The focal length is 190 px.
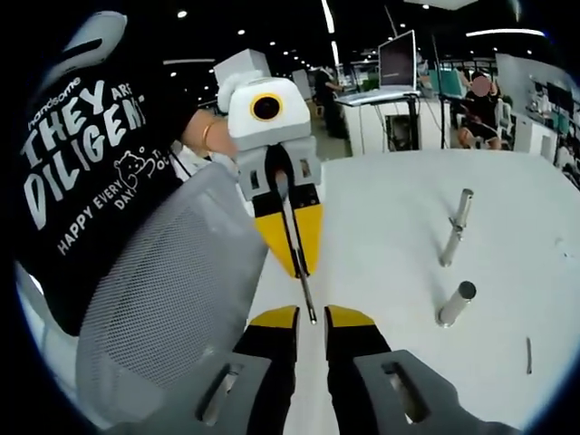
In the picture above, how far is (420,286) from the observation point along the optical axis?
193 mm

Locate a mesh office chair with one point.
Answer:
(172, 299)

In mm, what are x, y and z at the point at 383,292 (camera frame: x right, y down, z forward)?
(99, 85, 206)

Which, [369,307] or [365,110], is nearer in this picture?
[369,307]

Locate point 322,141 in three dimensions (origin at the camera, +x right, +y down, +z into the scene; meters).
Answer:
(0.369, -1.416, 3.201)

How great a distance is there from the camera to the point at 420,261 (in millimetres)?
220

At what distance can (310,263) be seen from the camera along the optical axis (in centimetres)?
13.6

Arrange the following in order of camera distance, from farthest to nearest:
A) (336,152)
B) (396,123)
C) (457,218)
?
1. (336,152)
2. (396,123)
3. (457,218)

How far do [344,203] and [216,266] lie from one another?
0.258 meters

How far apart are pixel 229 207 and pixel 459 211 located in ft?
1.255

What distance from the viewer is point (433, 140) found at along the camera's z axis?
1524mm

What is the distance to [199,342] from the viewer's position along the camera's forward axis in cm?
21.1

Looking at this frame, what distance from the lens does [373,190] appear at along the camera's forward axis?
0.377 metres

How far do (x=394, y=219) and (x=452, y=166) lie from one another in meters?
0.292

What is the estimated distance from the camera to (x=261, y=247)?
1.149 feet

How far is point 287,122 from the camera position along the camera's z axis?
15.5cm

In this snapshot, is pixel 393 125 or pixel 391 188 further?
pixel 393 125

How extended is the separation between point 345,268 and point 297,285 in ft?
0.225
